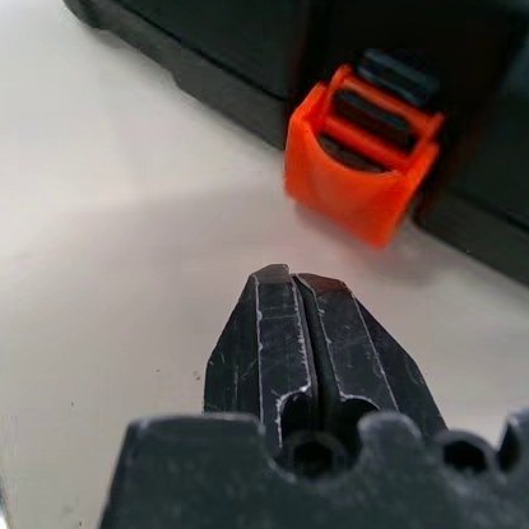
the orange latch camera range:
10.0cm
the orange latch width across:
2.8cm
